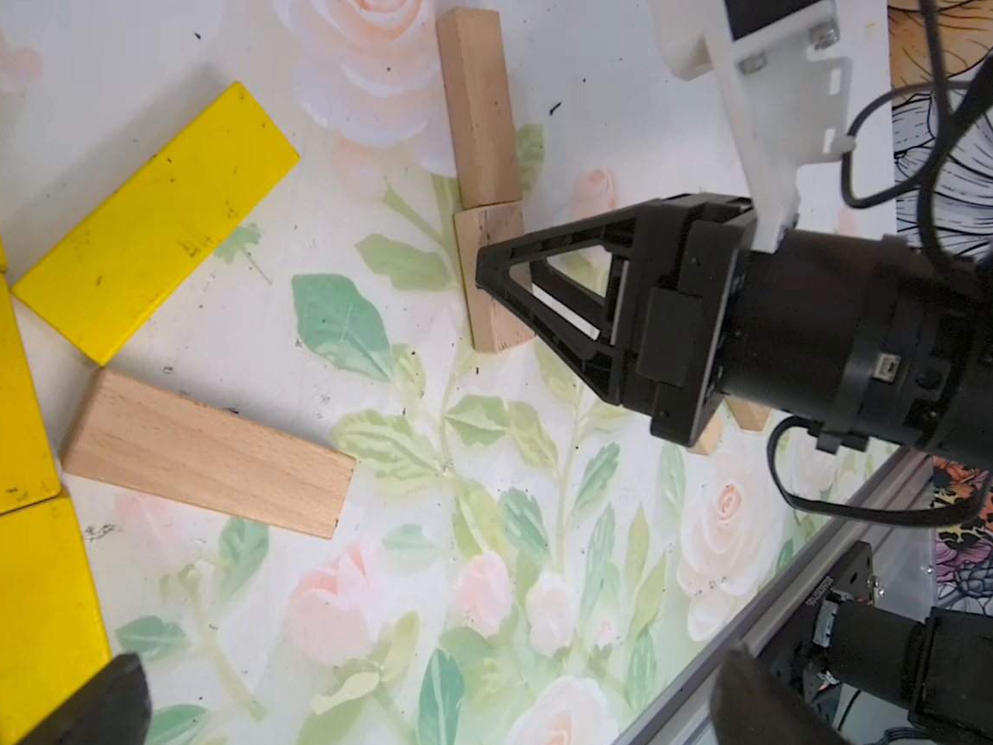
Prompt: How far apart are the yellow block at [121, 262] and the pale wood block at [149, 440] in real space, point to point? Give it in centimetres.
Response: Approximately 5.0 centimetres.

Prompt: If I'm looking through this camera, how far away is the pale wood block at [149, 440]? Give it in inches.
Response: About 6.8 inches.

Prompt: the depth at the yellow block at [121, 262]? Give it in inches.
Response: 6.6 inches.

